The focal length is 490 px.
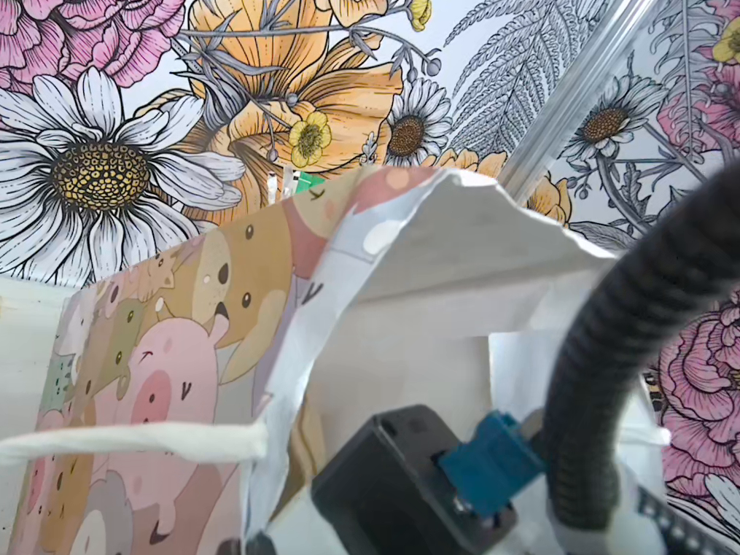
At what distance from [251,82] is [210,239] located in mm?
445

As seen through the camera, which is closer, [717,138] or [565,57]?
[717,138]

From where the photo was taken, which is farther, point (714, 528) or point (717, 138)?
point (717, 138)

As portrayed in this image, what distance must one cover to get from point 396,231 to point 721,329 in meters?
0.640

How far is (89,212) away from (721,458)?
2.376 ft

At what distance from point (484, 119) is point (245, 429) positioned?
2.351 feet

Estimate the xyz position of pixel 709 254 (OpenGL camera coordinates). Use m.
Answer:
(0.034, 0.002, -0.063)

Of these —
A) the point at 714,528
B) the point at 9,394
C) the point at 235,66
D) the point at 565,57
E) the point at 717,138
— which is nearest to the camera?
the point at 9,394

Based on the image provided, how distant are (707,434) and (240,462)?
0.660m

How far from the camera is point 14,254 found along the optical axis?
0.481m

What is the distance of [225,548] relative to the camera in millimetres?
82

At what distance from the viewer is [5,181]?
44.1 centimetres

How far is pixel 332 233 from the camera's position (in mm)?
115

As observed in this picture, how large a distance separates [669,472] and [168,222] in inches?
24.81

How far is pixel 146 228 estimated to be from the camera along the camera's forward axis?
55.3cm

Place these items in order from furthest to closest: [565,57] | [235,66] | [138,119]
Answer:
1. [565,57]
2. [235,66]
3. [138,119]

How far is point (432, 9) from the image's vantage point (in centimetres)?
61.9

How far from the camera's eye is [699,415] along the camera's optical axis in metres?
0.636

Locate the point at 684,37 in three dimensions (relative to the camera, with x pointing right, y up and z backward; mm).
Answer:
(366, 273, -724)

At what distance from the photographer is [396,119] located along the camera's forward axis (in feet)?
2.202

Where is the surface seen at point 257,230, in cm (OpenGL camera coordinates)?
(-3.2, 1.2, -13.4)

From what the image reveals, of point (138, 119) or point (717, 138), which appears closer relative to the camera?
point (138, 119)

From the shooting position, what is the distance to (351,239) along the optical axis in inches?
4.39
